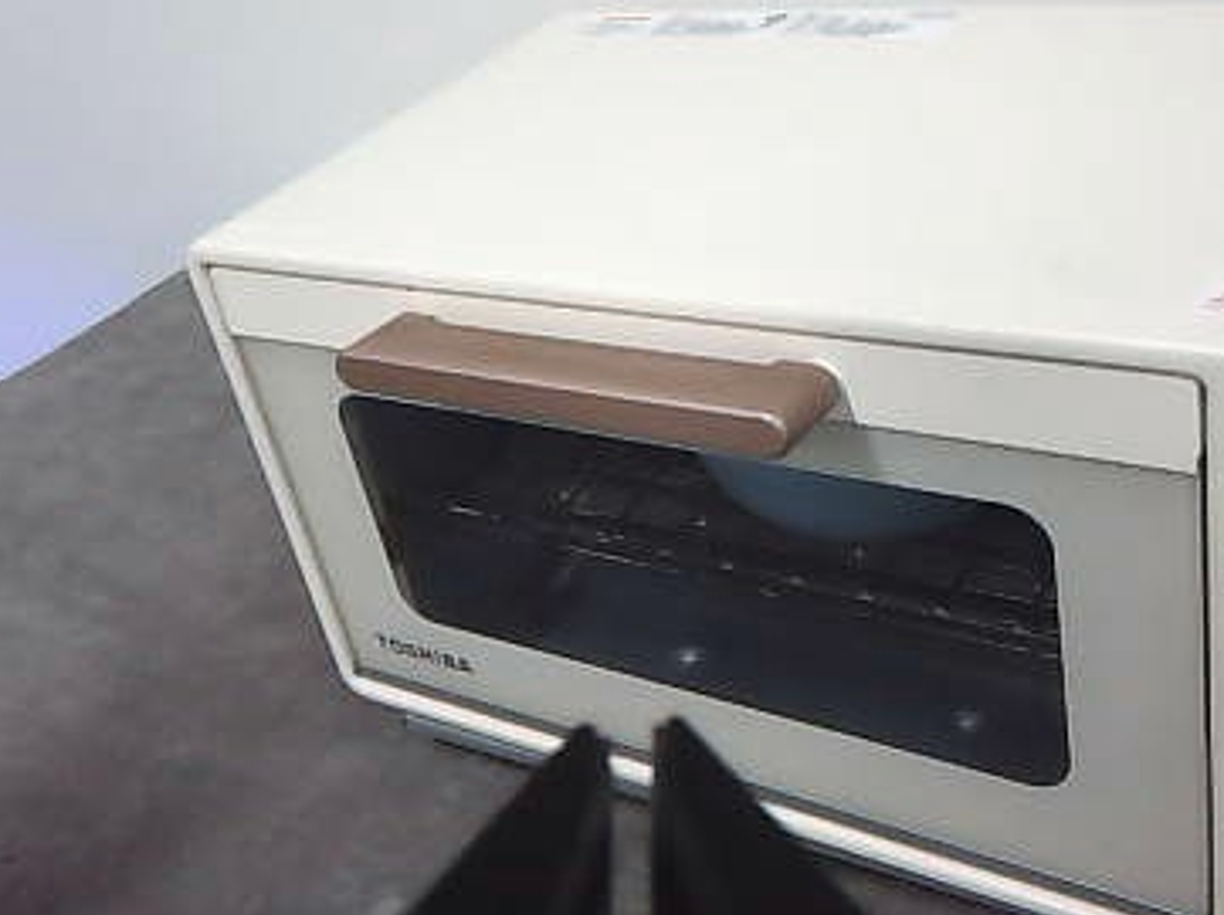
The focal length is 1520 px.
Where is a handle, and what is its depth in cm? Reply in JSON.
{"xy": [744, 408], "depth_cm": 33.8}
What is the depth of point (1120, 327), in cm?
30.8
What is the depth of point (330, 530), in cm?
50.1
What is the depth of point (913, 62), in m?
0.469
